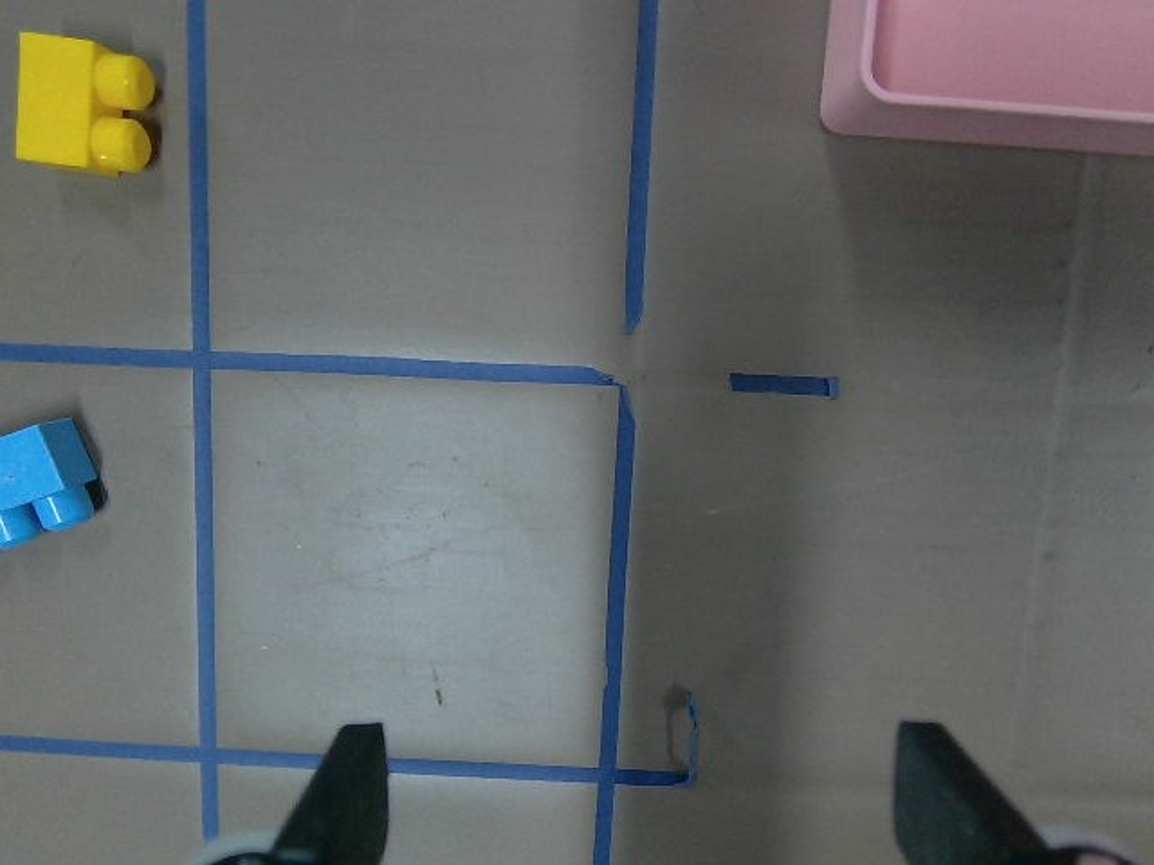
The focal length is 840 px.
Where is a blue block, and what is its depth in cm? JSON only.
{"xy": [45, 464], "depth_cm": 44.8}
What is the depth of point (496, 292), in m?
0.461
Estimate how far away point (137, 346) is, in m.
0.469
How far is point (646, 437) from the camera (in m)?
0.470
